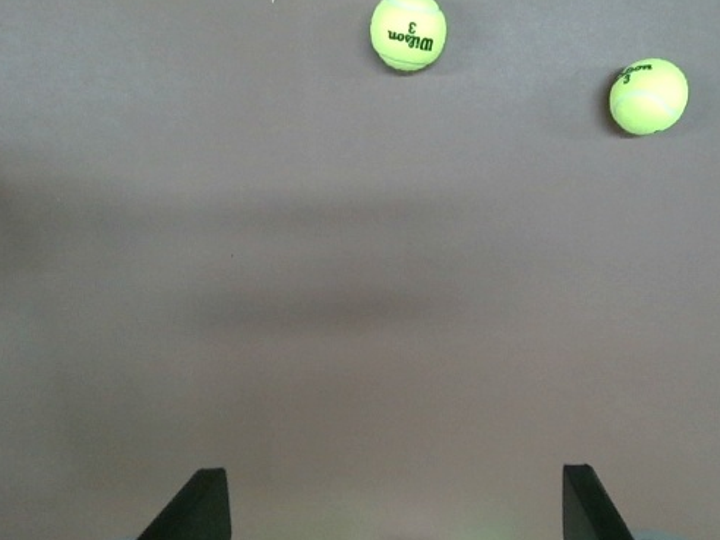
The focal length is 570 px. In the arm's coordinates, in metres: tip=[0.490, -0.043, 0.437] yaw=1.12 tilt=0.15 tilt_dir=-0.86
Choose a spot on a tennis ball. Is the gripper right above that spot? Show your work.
Tennis ball: pixel (409, 22)
Where the gripper would land: (444, 220)
Error right in the picture ≈ -0.027 m
Error up in the picture ≈ 0.182 m
Picture right, in the arm's axes = (cos(yaw), sin(yaw)) = (cos(1.12), sin(1.12)) = (0.436, 0.900)
Picture up, in the arm's axes = (-sin(yaw), cos(yaw)) = (-0.900, 0.436)
Move = error right * picture right + error up * picture up = -0.027 * (0.436, 0.900) + 0.182 * (-0.900, 0.436) = (-0.176, 0.055) m
Goal = tip + move = (0.490, -0.043) + (-0.176, 0.055) = (0.314, 0.012) m
Distance to move = sqrt((-0.176)^2 + 0.055^2) = 0.184 m
Lined up (within 0.02 m)? 0.184 >= 0.02, so no
